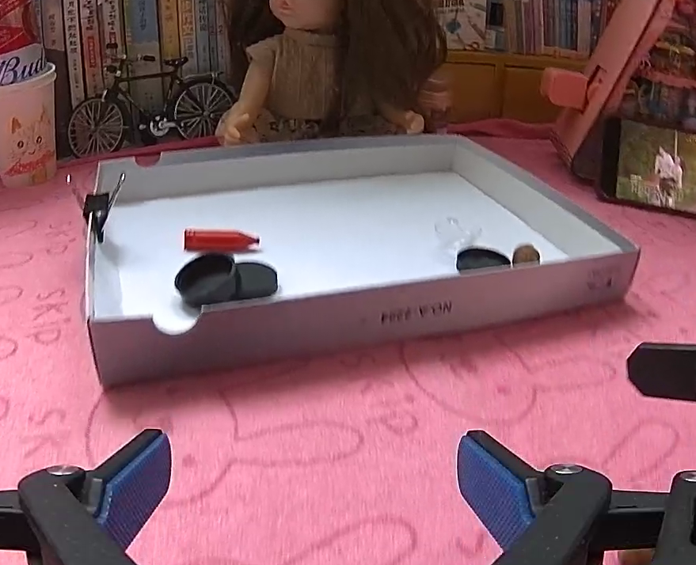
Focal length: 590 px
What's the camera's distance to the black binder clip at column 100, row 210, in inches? 12.9 in
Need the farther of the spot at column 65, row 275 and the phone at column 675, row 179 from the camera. the phone at column 675, row 179
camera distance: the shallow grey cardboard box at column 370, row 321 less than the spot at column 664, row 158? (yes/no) yes
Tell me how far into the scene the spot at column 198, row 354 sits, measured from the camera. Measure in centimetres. 25.0 cm
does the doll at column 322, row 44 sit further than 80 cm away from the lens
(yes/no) no
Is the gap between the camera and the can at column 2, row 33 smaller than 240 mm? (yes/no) no
